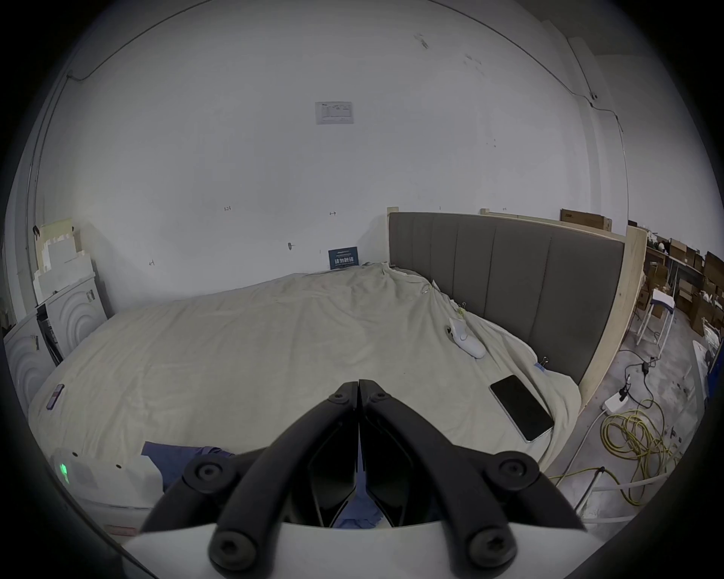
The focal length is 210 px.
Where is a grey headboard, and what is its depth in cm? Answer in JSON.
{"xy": [544, 282], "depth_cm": 33.9}
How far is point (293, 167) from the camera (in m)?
1.032
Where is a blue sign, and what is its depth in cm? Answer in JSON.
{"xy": [340, 258], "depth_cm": 127.8}
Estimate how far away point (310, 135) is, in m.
0.989
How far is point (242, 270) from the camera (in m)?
1.137
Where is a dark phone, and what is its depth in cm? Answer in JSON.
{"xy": [521, 407], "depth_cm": 28.6}
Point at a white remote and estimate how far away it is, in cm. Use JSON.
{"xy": [464, 338], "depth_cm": 47.0}
